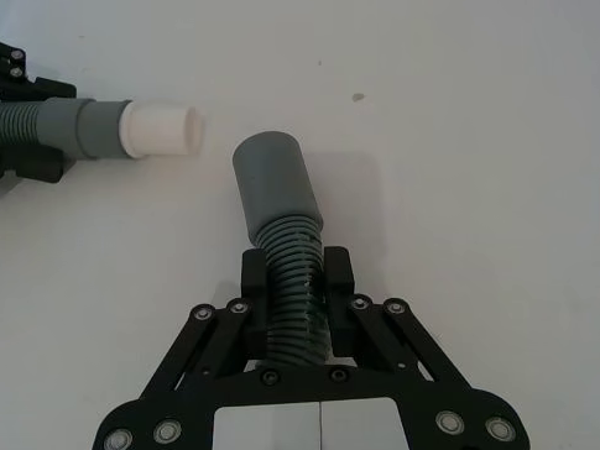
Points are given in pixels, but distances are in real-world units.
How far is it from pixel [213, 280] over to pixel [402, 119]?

10.2 centimeters

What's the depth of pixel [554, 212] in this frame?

18.2 centimeters

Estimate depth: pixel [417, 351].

14.0 centimeters

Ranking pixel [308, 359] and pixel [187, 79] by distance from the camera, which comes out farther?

Pixel [187, 79]

